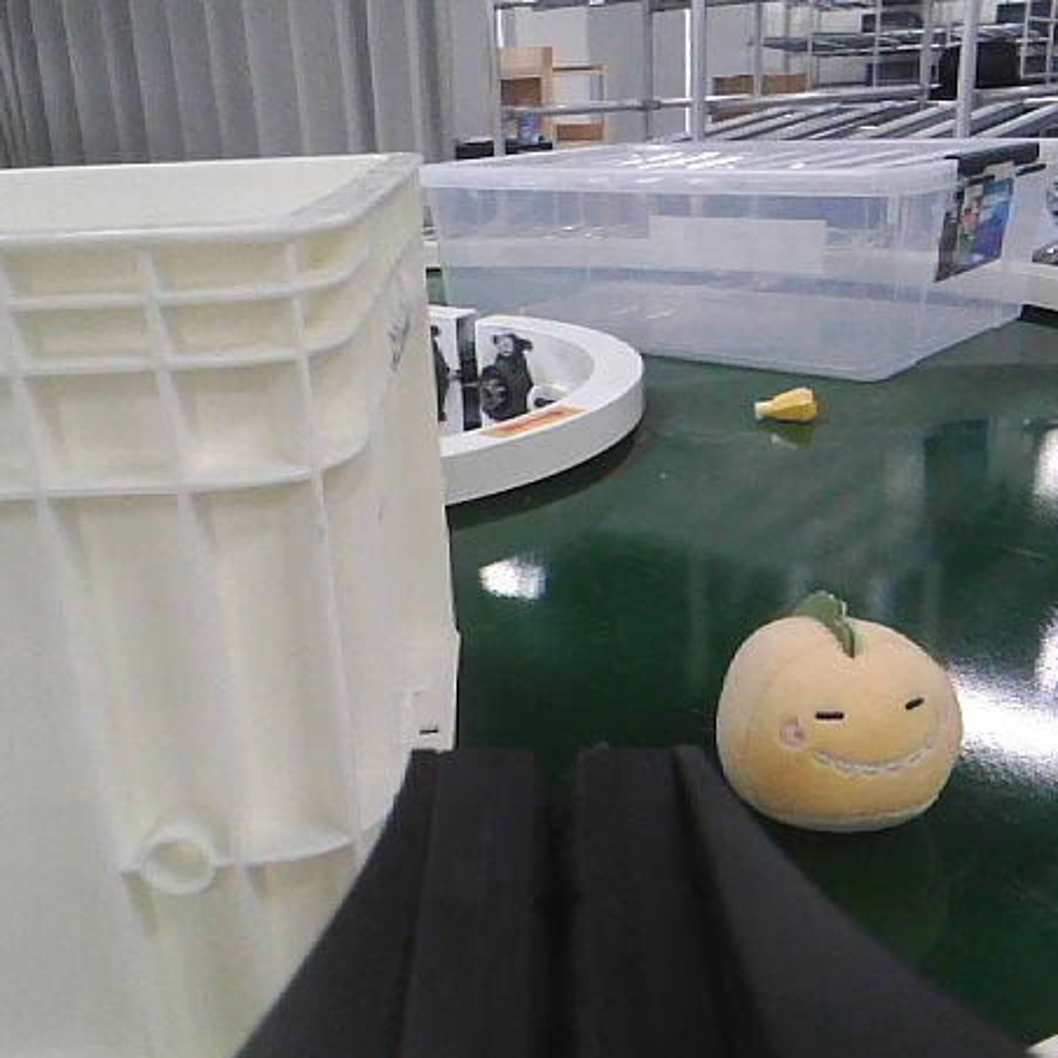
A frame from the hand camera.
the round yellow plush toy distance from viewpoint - 37.8 cm
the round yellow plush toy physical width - 7.9 cm
